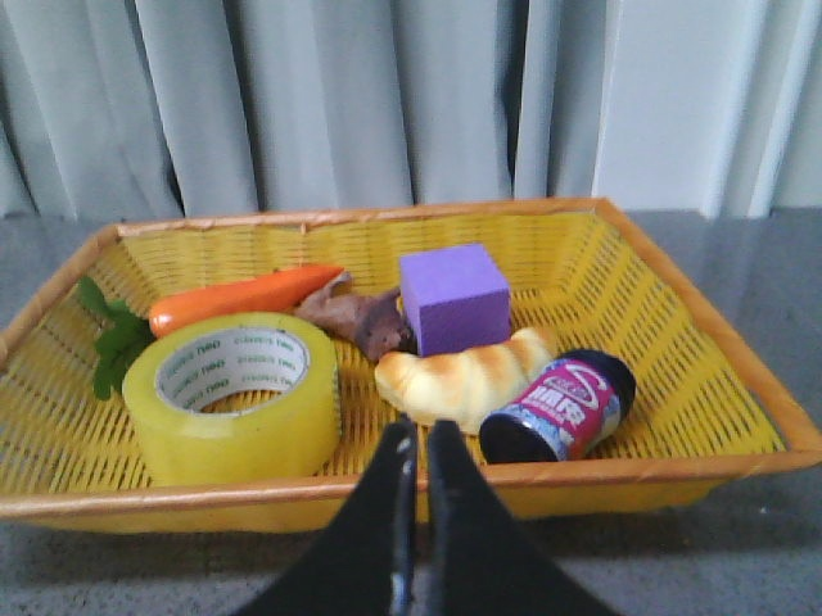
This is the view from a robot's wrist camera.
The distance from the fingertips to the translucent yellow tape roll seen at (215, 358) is 29 cm.
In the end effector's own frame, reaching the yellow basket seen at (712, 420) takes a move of 15 cm to the right, 10 cm down and 17 cm forward.
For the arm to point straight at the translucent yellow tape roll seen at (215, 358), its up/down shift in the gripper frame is 10 cm down.
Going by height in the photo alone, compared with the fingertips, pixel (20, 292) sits higher.
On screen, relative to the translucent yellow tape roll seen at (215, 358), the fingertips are lower.
